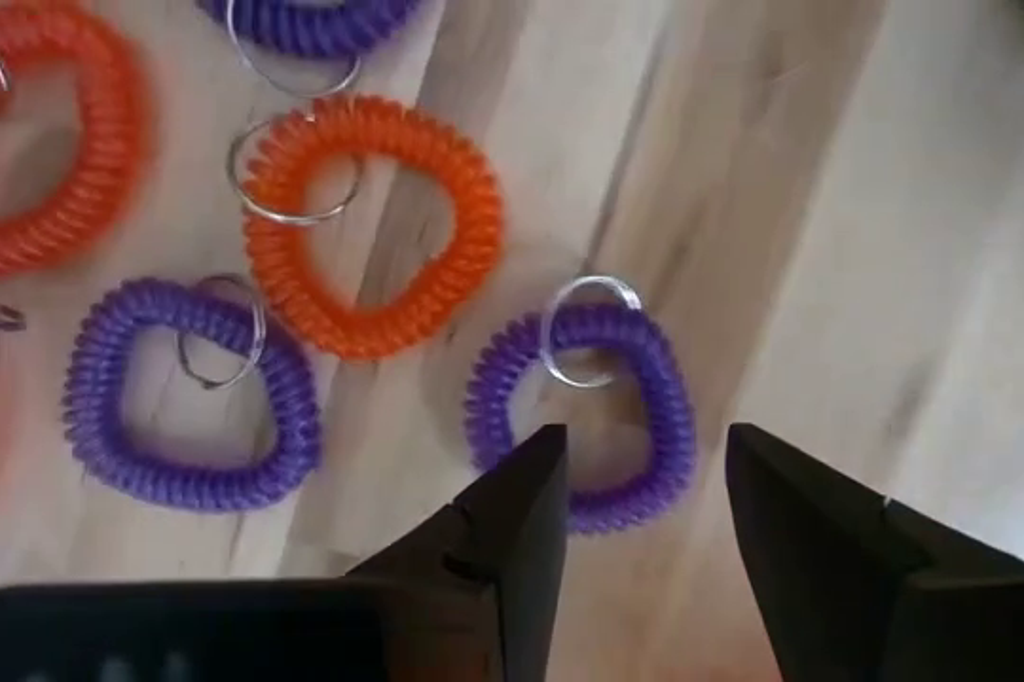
Prompt: How much jaw opening does the orange keychain near (357, 125) require?
Response: Probably around 5.0 cm.

Prompt: would the purple spring keychain near (152, 302) be more than 2.1 cm across
Write 1 for yes and 0 for no.
Response: 1

Prompt: What is the distance between the purple spring keychain near (152, 302) and the orange keychain near (357, 125), measured point to point?
Response: approx 5.4 cm

Prompt: Estimate the distance between the camera and the purple spring keychain near (152, 302).
Response: Roughly 12.2 cm from the viewpoint.

